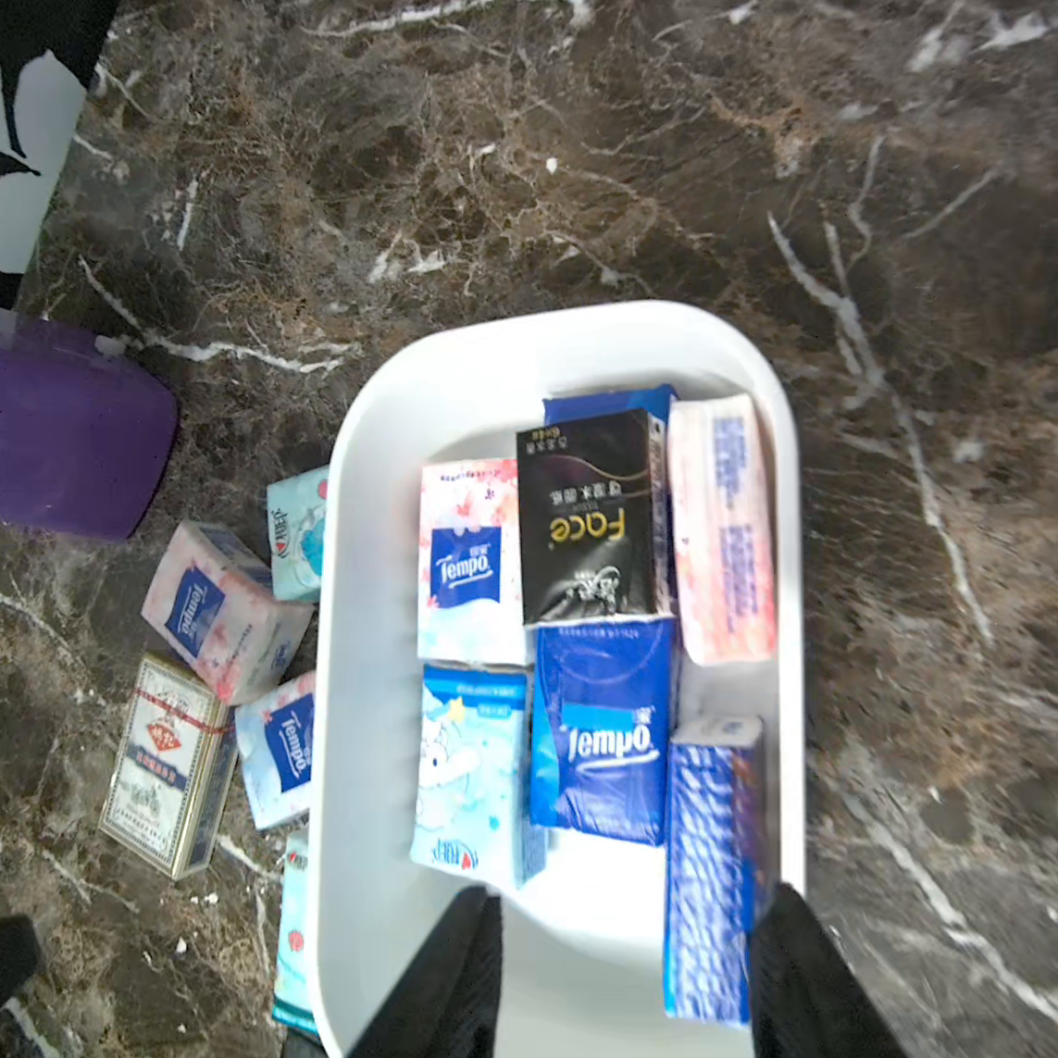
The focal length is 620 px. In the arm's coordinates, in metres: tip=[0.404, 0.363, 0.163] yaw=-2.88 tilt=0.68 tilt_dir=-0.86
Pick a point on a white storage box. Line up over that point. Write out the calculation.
White storage box: pixel (585, 1032)
Spot straight below the gripper: (725, 783)
Offset right in the picture ≈ -0.063 m
Offset up in the picture ≈ -0.098 m
Picture right, in the arm's axes = (cos(yaw), sin(yaw)) = (cos(-2.88), sin(-2.88)) = (-0.966, -0.259)
Picture up, in the arm's axes = (-sin(yaw), cos(yaw)) = (0.259, -0.966)
Move = offset right · picture right + offset up · picture up = -0.063 · (-0.966, -0.259) + (-0.098) · (0.259, -0.966) = (0.035, 0.111) m
Goal = tip + move = (0.404, 0.363) + (0.035, 0.111) = (0.439, 0.474) m
Distance to move = √(0.035² + 0.111²) = 0.116 m
Lined up before moving (within 0.02 m)? 0.116 ≥ 0.02, so no
